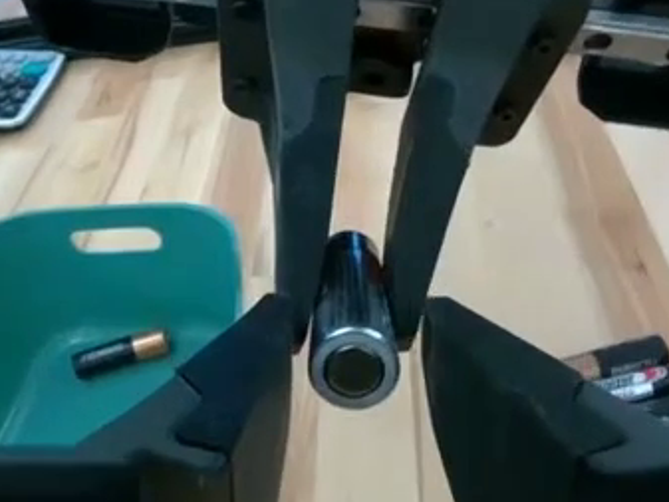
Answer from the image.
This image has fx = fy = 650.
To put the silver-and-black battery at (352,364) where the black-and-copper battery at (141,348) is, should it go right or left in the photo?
left

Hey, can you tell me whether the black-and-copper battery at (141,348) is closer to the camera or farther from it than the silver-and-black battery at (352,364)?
farther

